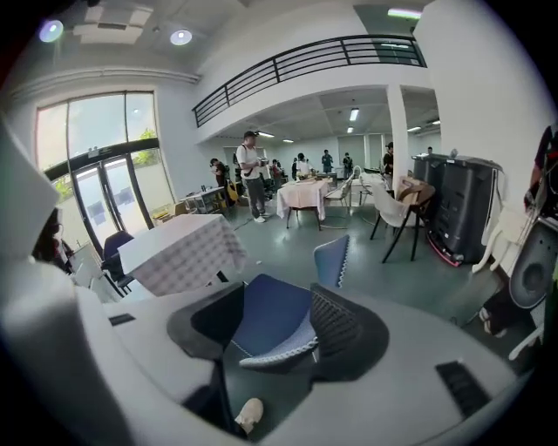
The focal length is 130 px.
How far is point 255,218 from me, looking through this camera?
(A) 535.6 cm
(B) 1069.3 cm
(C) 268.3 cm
(C) 268.3 cm
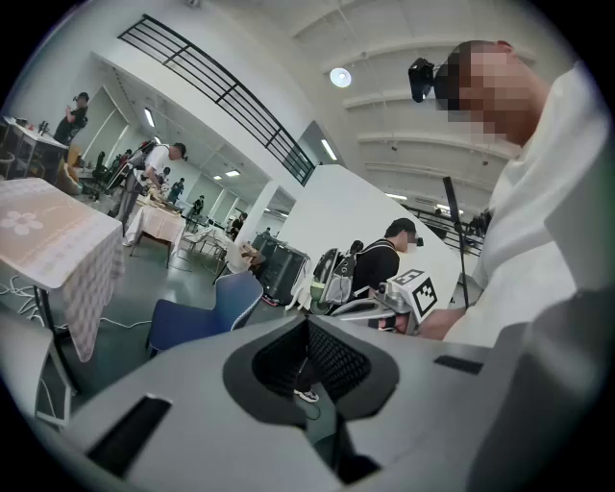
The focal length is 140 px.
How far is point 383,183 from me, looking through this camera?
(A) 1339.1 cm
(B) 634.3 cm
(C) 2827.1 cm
(B) 634.3 cm
